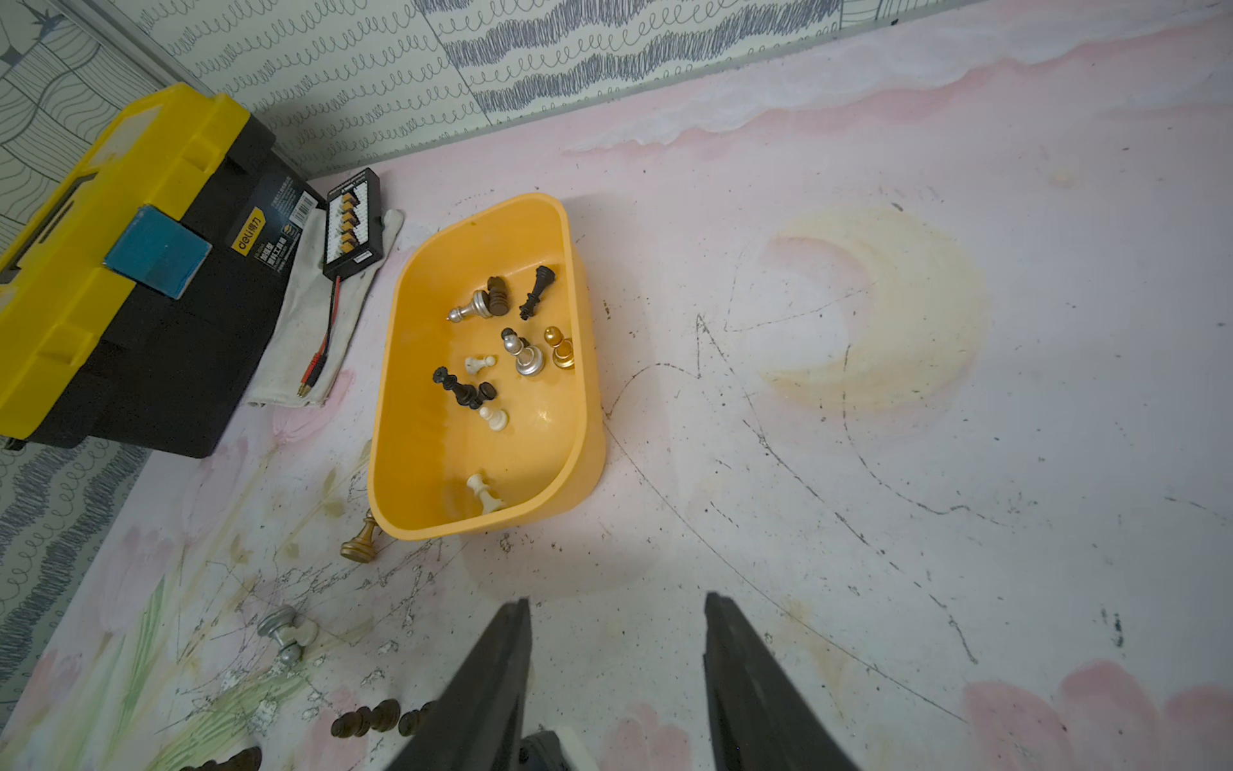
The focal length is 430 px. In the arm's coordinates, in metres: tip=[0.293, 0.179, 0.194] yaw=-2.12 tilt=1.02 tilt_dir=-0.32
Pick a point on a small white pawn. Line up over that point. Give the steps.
Small white pawn: at (477, 486)
Where the gripper would land: (720, 634)
Offset right in the picture ~ -0.167 m
Offset up in the picture ~ 0.090 m
Picture right, in the arm's axes = (cos(yaw), sin(yaw)) = (cos(-2.12), sin(-2.12)) = (-0.522, -0.853)
Picture up, in the arm's axes = (-sin(yaw), cos(yaw)) = (0.853, -0.522)
Move = offset right * picture right + offset up * picture up = -0.167 * (-0.522, -0.853) + 0.090 * (0.853, -0.522) = (0.164, 0.095) m
Target = tip + move = (0.293, 0.179) + (0.164, 0.095) = (0.457, 0.274) m
Length of the move = sqrt(0.164**2 + 0.095**2) = 0.190 m
Already lined up (within 0.02 m)? 0.190 >= 0.02, so no
